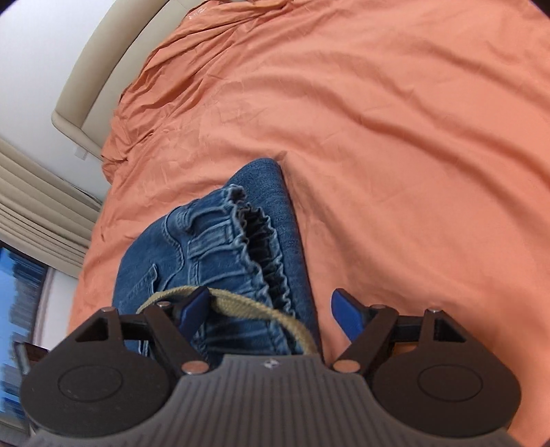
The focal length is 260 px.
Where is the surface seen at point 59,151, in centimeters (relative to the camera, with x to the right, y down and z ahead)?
(-149.4, -56.0, 125.5)

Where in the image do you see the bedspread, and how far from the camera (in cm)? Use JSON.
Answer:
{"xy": [378, 137], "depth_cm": 16.4}

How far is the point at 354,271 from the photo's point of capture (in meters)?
0.140

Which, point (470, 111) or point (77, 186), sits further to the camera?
point (77, 186)

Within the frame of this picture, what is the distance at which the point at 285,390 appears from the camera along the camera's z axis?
4.8 centimetres

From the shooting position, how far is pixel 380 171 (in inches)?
6.02

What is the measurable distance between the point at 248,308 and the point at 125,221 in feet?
1.766

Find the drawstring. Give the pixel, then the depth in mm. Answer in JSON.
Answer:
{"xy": [240, 303], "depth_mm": 127}

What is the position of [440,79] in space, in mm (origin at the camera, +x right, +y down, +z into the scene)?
(128, -116, 139)

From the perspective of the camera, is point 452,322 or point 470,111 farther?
point 470,111

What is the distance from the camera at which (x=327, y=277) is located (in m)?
0.151

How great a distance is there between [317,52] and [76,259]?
5.457ft

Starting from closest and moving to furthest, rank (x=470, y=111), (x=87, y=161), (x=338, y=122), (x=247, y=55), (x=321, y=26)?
1. (x=470, y=111)
2. (x=338, y=122)
3. (x=321, y=26)
4. (x=247, y=55)
5. (x=87, y=161)

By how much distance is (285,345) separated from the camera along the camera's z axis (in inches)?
4.52

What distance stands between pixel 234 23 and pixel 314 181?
74.7 centimetres

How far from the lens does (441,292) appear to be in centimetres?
10.1

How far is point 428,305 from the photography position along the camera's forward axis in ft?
0.339

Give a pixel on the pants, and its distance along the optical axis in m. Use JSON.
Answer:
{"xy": [240, 248], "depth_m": 0.147}

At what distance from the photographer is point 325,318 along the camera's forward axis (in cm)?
14.0

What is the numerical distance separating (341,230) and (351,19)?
32.3cm
